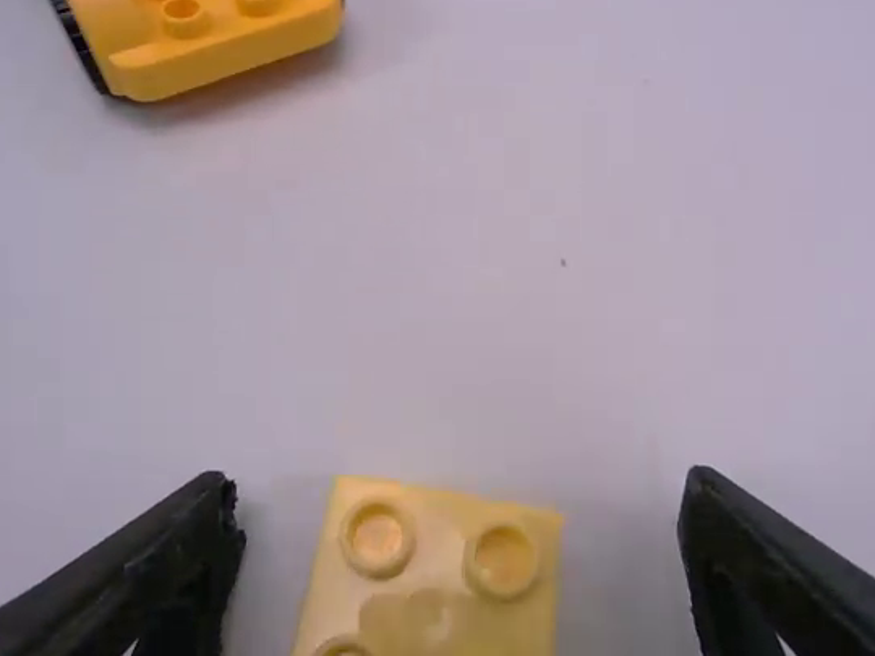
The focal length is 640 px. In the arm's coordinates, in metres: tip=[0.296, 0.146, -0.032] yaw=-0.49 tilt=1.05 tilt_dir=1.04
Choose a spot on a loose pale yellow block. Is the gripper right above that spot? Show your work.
Loose pale yellow block: pixel (439, 567)
Going straight down, the gripper lands at: (458, 507)
Offset right in the image ≈ -0.004 m
Offset up in the image ≈ -0.010 m
Image right, in the arm's axes = (cos(yaw), sin(yaw)) = (cos(-0.49), sin(-0.49)) = (0.882, -0.471)
Image up, in the arm's axes = (-sin(yaw), cos(yaw)) = (0.471, 0.882)
Move = offset right · image right + offset up · image up = -0.004 · (0.882, -0.471) + (-0.010) · (0.471, 0.882) = (-0.008, -0.007) m
New position = tip + move = (0.296, 0.146) + (-0.008, -0.007) = (0.288, 0.139) m
Distance to move = √((-0.008)² + (-0.007)²) = 0.011 m
Lined up (within 0.02 m)? 0.011 < 0.02, so yes
